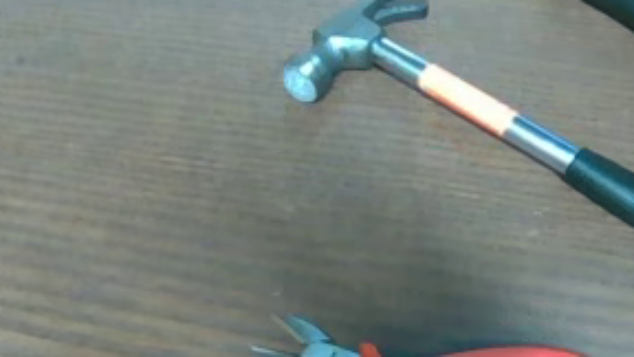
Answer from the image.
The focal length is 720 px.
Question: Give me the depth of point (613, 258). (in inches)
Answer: 9

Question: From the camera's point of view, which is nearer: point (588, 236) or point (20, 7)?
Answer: point (588, 236)

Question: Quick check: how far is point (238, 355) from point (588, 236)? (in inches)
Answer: 5

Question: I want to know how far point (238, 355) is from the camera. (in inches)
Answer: 8

